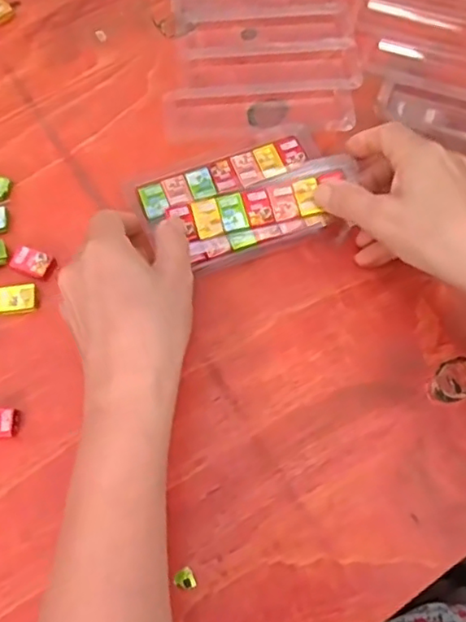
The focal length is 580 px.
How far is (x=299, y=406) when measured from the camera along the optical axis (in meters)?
0.354

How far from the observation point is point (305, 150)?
0.410 m

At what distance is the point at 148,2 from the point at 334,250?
0.266m

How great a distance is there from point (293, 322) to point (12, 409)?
179 mm

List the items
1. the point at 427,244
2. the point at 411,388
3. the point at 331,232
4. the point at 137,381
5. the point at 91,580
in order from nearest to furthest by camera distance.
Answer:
the point at 91,580 < the point at 137,381 < the point at 427,244 < the point at 411,388 < the point at 331,232

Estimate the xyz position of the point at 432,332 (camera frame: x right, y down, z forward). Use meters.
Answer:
(0.126, 0.013, 0.370)

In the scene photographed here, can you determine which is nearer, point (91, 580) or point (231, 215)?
point (91, 580)

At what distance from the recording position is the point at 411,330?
0.370 metres

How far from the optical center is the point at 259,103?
17.12 inches

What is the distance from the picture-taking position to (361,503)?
33.4 cm

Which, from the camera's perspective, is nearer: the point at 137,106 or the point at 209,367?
the point at 209,367

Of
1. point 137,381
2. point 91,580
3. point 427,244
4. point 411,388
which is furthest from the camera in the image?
point 411,388

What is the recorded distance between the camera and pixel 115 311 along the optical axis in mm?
297

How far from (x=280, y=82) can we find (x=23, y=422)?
30.3cm

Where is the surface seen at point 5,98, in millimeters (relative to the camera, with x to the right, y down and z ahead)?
(-172, -160, 436)

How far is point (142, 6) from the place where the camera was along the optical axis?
0.470 meters

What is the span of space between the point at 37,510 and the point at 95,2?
1.282 ft

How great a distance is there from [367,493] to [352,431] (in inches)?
1.40

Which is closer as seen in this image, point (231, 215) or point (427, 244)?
point (427, 244)

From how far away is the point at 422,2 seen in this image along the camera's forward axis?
469 millimetres

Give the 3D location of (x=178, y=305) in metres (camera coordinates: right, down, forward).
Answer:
(-0.028, -0.003, 0.305)

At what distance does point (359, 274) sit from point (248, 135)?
0.131 meters

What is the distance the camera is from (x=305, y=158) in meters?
0.408
